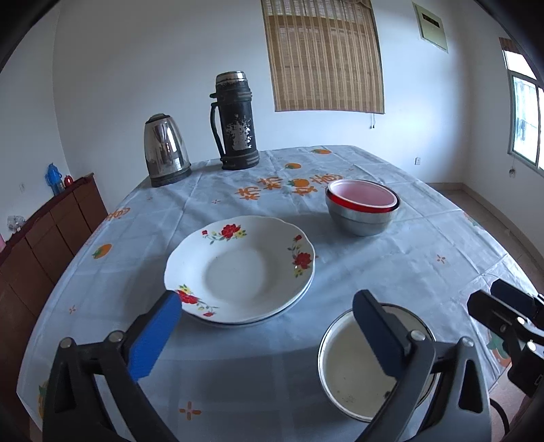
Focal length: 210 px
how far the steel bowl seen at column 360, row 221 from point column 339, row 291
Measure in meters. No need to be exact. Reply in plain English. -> The distance from the steel bowl seen at column 360, row 221 to point column 339, row 291 is 0.11 m.
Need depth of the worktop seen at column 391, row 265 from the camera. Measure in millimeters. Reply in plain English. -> Measured from the camera, the worktop seen at column 391, row 265 is 252 mm away.
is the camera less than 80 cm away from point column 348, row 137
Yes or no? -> no
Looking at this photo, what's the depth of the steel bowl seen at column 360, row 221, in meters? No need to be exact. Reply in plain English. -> Relative to the camera, the steel bowl seen at column 360, row 221 sits at a depth of 0.27 m.
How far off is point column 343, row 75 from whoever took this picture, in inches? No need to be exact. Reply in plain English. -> Point column 343, row 75 lies at roughly 59 in from the camera.
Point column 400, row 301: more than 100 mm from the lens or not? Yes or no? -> yes
